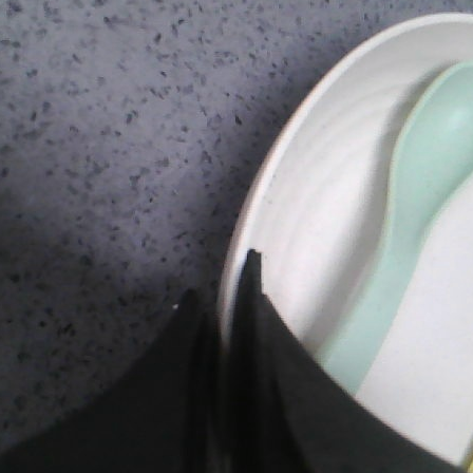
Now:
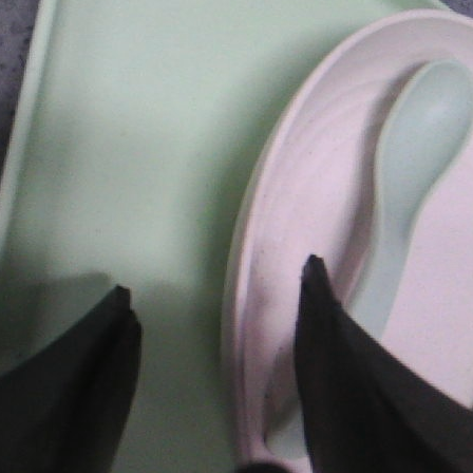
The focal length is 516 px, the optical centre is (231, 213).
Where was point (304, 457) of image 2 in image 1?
out of view
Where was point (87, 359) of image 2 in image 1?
on the gripper
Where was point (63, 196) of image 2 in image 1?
out of view
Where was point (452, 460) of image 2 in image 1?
on the gripper
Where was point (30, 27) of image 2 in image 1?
out of view
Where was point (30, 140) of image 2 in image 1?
out of view
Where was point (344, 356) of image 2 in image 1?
on the gripper
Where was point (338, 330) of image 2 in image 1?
on the gripper
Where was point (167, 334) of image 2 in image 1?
out of view
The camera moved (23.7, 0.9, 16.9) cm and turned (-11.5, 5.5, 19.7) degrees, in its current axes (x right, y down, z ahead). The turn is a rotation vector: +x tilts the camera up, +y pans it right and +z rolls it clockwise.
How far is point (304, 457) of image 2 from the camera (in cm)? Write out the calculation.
Match in image 1: out of view, so can't triangulate
Depth ≈ 15.2 cm
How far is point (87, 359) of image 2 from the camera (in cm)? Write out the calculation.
Match in image 1: it moves with the camera, so can't triangulate
Depth ≈ 8.7 cm
